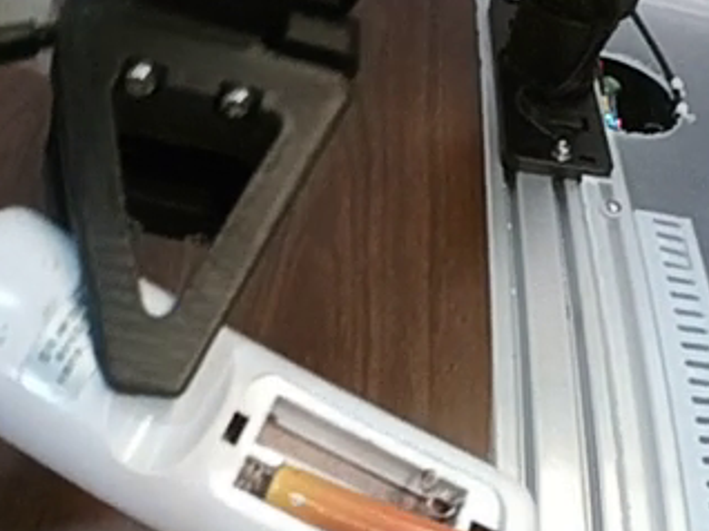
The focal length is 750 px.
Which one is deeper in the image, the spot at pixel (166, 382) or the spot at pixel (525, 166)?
the spot at pixel (525, 166)
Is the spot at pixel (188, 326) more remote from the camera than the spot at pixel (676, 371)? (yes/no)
no
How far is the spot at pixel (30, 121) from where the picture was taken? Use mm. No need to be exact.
419 millimetres
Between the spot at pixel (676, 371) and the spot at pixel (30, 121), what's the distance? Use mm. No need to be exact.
389 millimetres
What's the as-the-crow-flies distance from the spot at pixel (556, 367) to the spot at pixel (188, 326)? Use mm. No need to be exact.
247 millimetres
